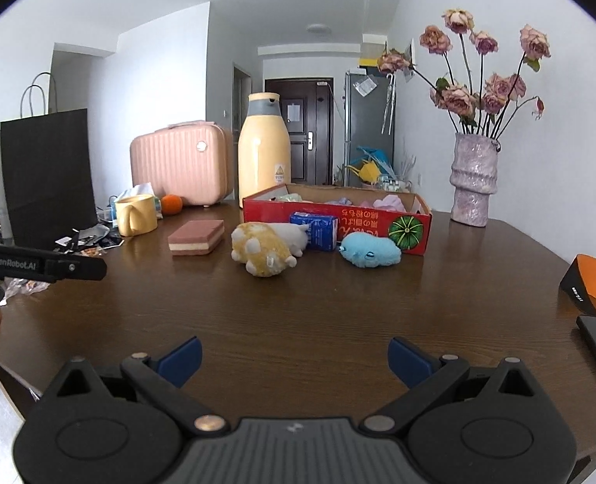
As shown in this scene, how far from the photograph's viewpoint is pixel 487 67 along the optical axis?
0.79 meters

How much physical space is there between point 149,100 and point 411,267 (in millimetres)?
3450

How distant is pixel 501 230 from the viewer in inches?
25.62

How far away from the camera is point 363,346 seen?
0.24 m

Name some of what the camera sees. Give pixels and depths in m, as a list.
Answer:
- blue plush (368, 250): 0.393 m
- pink-and-cream sponge block (196, 237): 0.443 m
- red cardboard box (365, 220): 0.463 m
- small blue carton (315, 229): 0.459 m
- yellow-and-white plush (262, 248): 0.351 m

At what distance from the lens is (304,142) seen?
15.878 ft

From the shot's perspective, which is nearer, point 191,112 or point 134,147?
point 134,147

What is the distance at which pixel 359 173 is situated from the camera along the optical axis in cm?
295.4

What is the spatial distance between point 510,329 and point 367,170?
2.74m

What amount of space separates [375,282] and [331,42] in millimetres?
4861

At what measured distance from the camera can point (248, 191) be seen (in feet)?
2.44

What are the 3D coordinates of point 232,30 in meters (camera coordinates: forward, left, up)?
(3.010, 0.847, 2.841)

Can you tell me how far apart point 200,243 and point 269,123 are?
40.3cm

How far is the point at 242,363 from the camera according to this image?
0.723 ft

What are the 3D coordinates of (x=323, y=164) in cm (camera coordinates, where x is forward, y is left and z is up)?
(489.8, -44.6, 135.0)

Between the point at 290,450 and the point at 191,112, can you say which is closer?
the point at 290,450

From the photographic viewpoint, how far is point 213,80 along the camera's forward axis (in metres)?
2.79

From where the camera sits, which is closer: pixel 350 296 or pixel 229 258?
pixel 350 296
